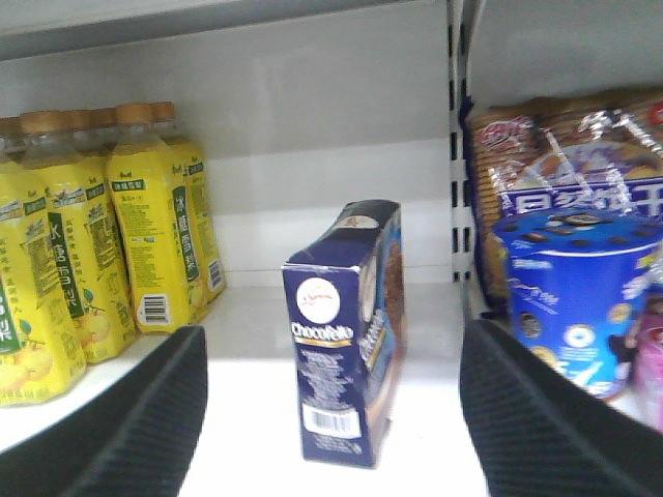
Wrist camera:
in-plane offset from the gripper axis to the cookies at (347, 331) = 1 cm to the right; 7 cm down
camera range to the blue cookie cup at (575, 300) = 29 cm
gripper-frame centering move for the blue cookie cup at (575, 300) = 14 cm to the right; 7 cm down
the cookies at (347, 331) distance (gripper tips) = 14 cm
